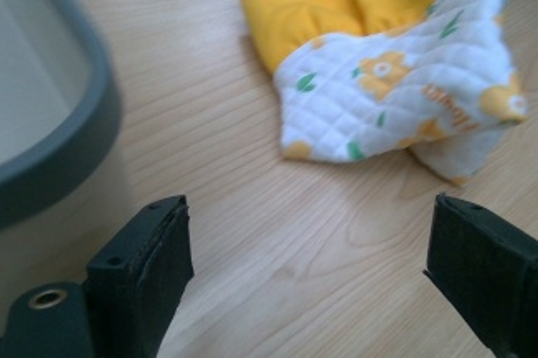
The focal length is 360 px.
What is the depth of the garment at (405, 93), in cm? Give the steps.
Physical size ≈ 11.7 cm
Opposite edges: (278, 93), (523, 93)
Size in the image = 523 - 278 = 245 px
Depth = focal length · physical size / size in the image = 360 · 11.7 / 245 = 17.2 cm
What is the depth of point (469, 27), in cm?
15.4
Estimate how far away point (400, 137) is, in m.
0.168
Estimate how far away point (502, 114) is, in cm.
14.0
